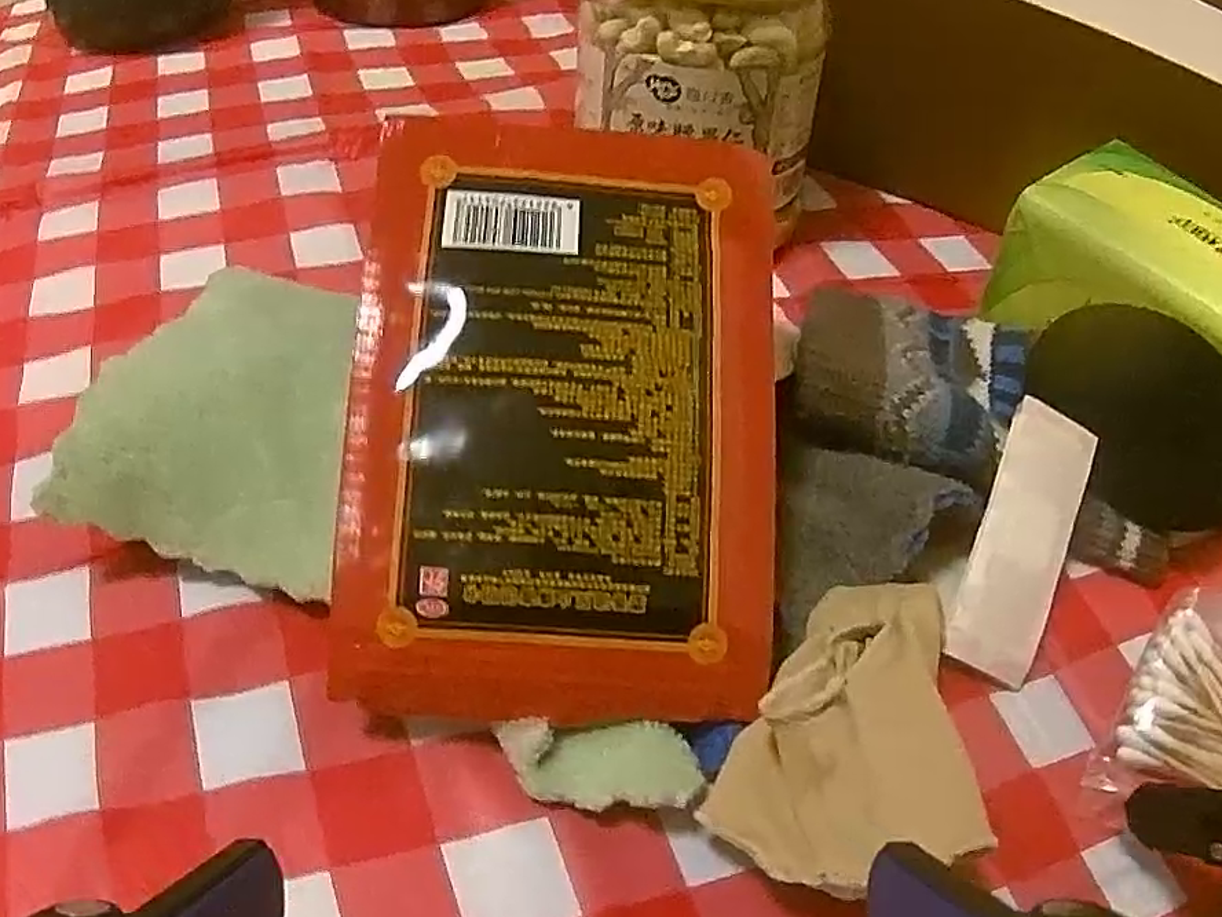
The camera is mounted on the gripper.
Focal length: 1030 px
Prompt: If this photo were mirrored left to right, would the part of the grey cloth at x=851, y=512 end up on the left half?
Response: yes

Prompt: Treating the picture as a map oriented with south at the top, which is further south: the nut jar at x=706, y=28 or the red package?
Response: the nut jar

